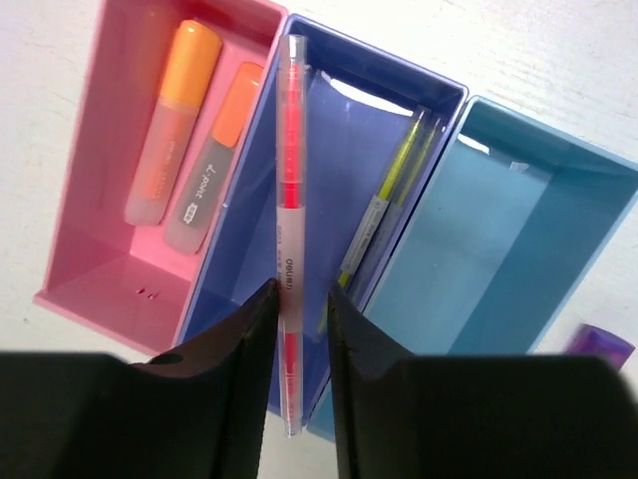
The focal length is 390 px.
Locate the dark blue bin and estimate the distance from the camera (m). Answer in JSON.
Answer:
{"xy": [339, 150], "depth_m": 0.224}

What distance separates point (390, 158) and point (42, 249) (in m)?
0.246

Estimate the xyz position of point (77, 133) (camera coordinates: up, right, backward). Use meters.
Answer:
(0.049, -0.107, -0.170)

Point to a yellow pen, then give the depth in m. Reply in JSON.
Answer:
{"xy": [384, 205], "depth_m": 0.223}

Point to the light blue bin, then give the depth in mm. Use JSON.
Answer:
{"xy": [498, 239], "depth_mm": 224}

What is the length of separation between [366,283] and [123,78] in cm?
15.0

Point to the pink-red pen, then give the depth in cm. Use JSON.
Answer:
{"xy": [289, 180], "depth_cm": 12.7}

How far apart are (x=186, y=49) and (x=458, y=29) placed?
14.2cm

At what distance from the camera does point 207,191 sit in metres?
0.226

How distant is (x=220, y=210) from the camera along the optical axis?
0.171 metres

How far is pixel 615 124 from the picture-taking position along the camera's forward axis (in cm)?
20.4

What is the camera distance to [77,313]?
19.1cm

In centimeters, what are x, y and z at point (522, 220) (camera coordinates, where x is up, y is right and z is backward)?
(1.4, 11.5, -21.9)

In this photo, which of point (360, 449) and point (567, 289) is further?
point (567, 289)

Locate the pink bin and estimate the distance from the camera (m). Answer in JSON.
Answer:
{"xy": [100, 264], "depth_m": 0.231}

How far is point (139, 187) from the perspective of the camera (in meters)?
0.225

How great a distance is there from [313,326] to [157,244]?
0.379ft

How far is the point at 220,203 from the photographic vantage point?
0.559ft

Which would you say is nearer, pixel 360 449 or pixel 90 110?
pixel 360 449

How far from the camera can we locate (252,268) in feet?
0.816

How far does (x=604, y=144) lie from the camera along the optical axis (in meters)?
0.208
